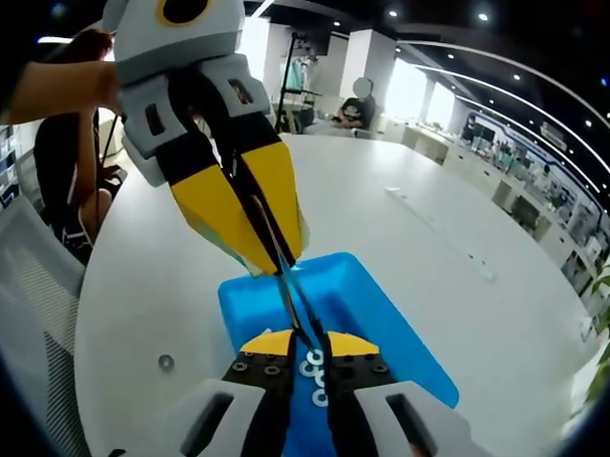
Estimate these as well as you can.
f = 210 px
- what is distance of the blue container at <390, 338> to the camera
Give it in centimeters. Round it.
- 15 centimeters
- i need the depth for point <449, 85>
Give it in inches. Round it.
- 139 inches
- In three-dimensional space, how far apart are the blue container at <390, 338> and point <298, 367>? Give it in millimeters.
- 79 millimeters
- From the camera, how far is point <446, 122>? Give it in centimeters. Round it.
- 402 centimeters
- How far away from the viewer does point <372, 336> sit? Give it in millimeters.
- 166 millimeters
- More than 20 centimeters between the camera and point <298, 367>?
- No
